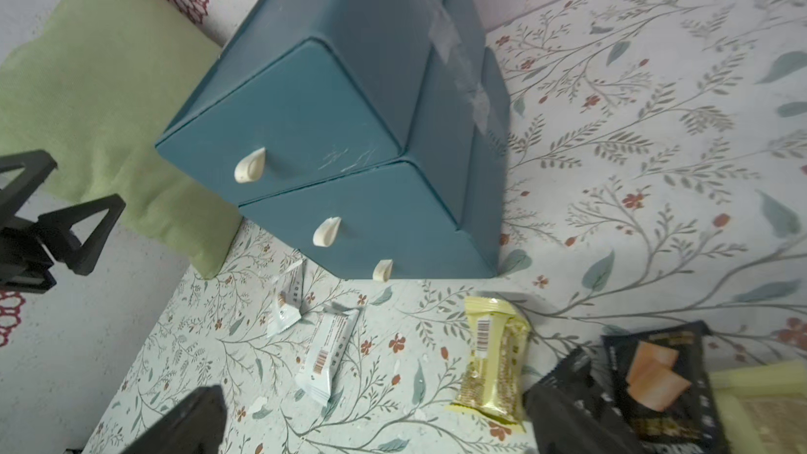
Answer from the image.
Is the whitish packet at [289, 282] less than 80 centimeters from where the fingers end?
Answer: Yes.
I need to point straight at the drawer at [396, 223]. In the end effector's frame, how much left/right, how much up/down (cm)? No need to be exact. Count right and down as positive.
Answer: (1, 2)
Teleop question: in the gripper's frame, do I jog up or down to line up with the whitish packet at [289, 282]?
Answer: down
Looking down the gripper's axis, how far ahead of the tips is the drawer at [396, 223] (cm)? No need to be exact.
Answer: 15
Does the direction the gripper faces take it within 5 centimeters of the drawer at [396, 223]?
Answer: Yes.
